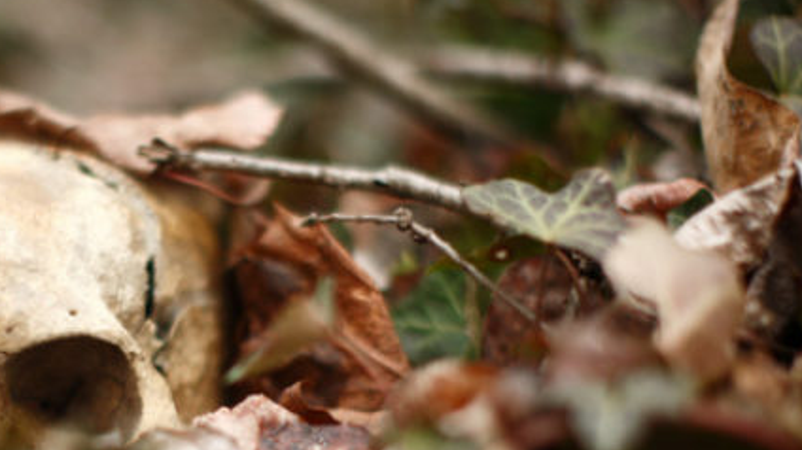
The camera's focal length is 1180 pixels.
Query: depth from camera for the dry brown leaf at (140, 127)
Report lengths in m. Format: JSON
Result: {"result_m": 0.471}
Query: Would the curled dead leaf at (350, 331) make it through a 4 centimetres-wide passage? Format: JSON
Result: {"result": false}
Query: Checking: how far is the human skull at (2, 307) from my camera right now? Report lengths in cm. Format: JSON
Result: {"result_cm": 39.3}
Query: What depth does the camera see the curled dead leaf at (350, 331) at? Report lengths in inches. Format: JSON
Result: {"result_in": 16.8}
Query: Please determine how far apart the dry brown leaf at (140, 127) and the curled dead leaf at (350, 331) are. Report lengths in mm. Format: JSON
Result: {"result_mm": 123}
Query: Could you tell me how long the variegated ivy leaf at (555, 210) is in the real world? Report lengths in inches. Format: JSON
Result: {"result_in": 2.0}
